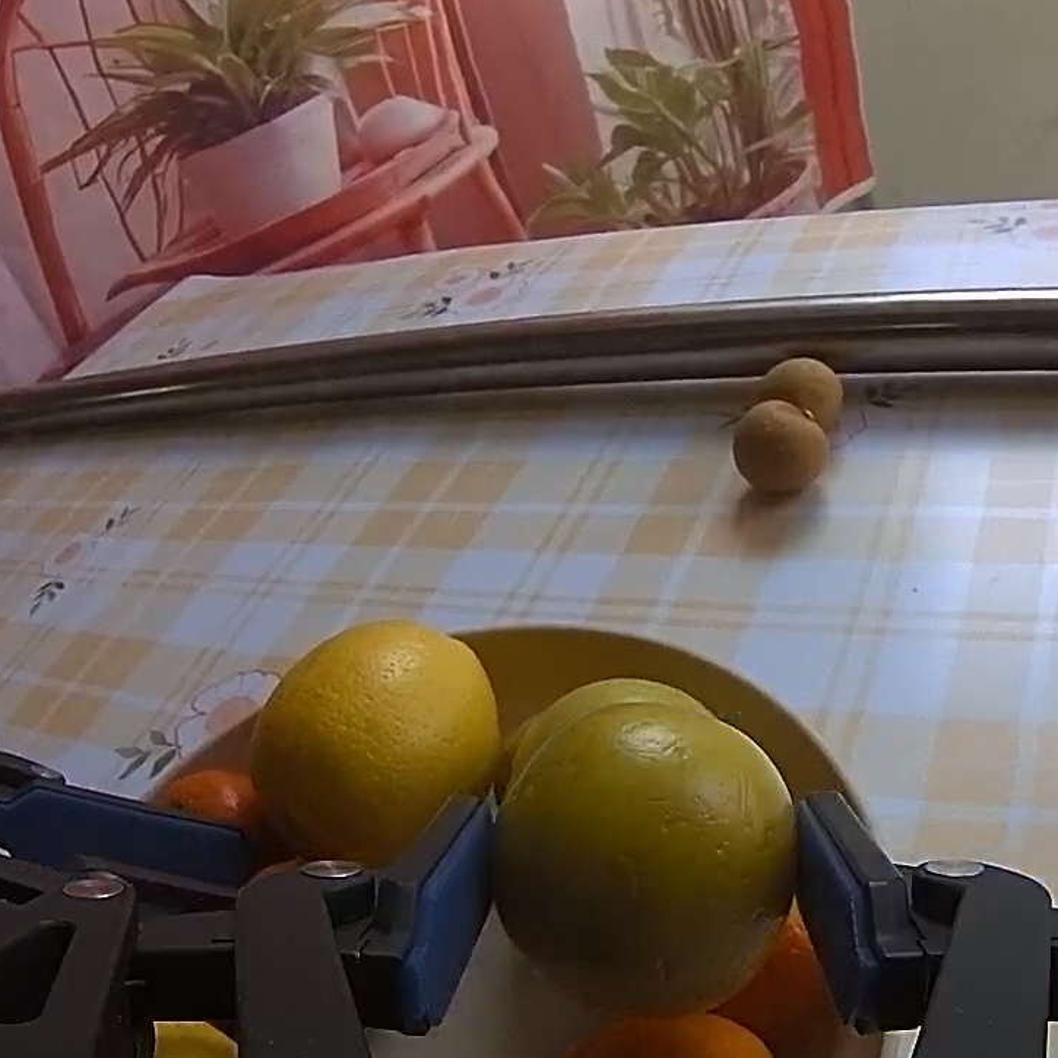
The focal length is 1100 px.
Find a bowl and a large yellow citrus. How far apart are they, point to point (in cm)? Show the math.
Bowl: at (503, 1036), depth ≈ 20.5 cm
Large yellow citrus: at (382, 727), depth ≈ 21.8 cm
Gap in the image plane ≈ 6.7 cm
Depth gap = 21.8 - 20.5 = 1.3 cm
Distance = sqrt(gap in the image plane^2 + depth gap^2) = sqrt(6.7^2 + 1.3^2) = 6.8 cm
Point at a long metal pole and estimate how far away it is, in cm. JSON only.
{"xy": [957, 330], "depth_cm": 33.5}
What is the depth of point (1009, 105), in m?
1.253
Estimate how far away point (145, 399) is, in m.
0.496
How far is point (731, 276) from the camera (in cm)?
46.1
